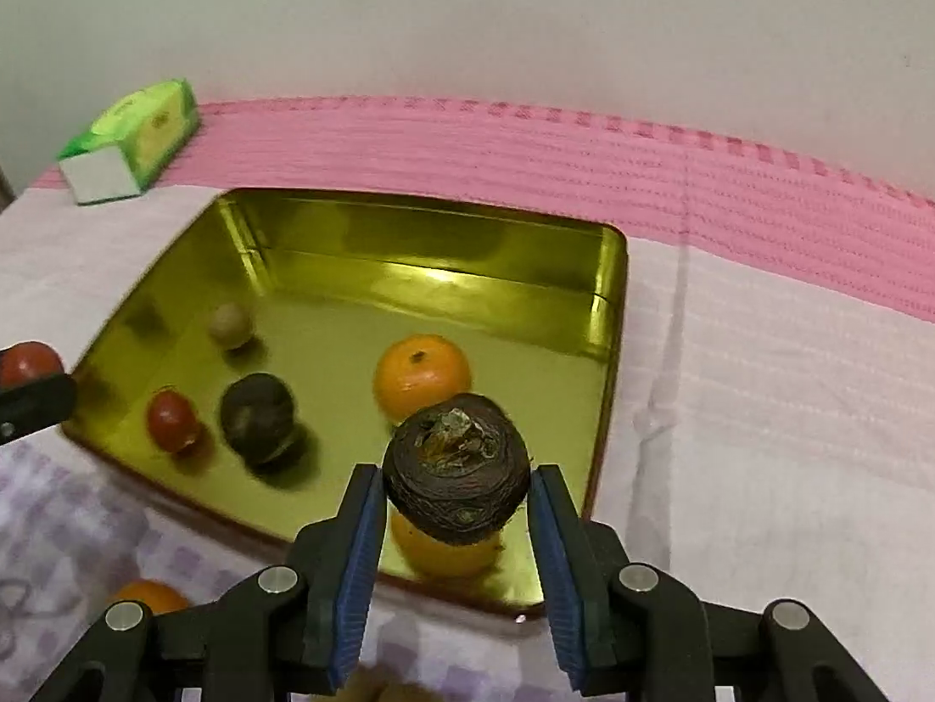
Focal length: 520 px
For a person facing the camera, which one is on their left, the dark brown wrinkled fruit near [456, 464] or the red fruit near [172, 422]?
the dark brown wrinkled fruit

To slide the red fruit near [172, 422] horizontally in the image until it touches the dark brown wrinkled fruit near [456, 464], which way does the red fruit near [172, 422] move, left or right?
right

If the red fruit near [172, 422] were picked up and set down right beside the dark brown wrinkled fruit near [456, 464], would it have moved mostly away from the camera or toward the camera?
toward the camera

